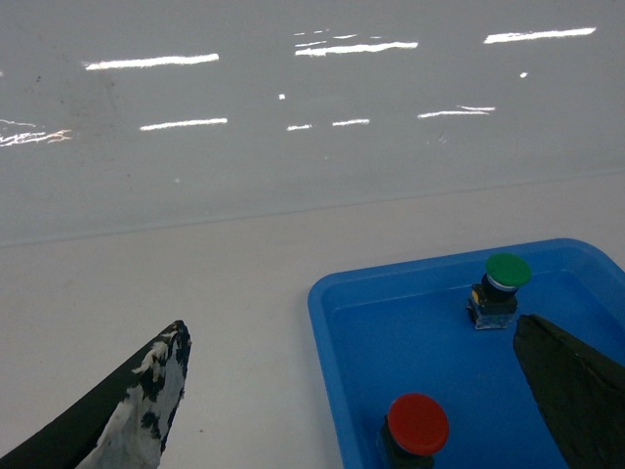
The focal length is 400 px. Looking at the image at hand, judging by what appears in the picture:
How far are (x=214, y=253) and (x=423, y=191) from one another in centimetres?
30.5

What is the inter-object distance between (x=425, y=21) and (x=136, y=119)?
1.216 ft

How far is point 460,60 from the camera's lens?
515mm

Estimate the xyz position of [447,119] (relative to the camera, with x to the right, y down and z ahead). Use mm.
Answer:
(171, -175, 541)

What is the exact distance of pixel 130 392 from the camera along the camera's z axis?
2.90 inches

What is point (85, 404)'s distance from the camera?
71mm

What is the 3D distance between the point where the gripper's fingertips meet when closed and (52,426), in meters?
0.064

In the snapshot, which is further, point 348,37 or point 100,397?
point 348,37

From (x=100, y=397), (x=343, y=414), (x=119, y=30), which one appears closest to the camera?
(x=100, y=397)

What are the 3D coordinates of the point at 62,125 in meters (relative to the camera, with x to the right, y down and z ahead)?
(-0.299, -0.141, 0.454)

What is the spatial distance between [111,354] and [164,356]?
34.6cm

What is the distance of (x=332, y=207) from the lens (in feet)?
1.785

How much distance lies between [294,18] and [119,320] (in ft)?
1.267

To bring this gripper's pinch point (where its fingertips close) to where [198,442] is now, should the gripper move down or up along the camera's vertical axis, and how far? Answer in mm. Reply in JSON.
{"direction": "down", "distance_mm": 133}

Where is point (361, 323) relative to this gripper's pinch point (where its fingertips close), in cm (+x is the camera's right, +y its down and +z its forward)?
(3.0, 5.4, 29.4)

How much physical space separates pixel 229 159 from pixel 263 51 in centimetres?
13.5

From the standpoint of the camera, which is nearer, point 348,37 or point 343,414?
point 343,414

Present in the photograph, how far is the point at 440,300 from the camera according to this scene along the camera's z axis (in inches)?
16.33

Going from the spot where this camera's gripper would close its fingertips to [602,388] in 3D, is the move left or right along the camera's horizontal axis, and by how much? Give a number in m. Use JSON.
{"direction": "right", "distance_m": 0.045}

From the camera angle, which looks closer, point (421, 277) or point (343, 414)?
point (343, 414)

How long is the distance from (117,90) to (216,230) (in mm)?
195

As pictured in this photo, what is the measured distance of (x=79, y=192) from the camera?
0.487m

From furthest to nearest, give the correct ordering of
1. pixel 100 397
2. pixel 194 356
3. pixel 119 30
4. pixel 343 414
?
pixel 119 30, pixel 194 356, pixel 343 414, pixel 100 397

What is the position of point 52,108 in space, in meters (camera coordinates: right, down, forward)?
(-0.305, -0.157, 0.445)

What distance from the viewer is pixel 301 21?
45.8 centimetres

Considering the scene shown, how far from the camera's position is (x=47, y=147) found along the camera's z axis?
46.0 cm

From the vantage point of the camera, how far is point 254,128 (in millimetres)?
496
